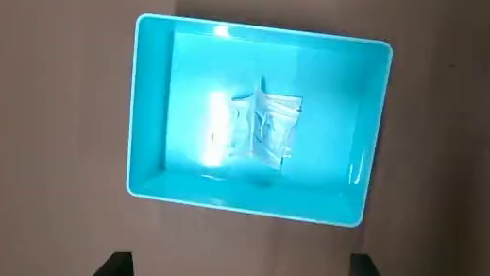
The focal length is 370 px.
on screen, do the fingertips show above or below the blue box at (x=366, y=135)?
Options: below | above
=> below
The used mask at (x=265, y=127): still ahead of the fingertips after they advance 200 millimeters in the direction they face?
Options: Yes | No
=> Yes
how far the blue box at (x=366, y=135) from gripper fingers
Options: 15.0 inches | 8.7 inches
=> 15.0 inches
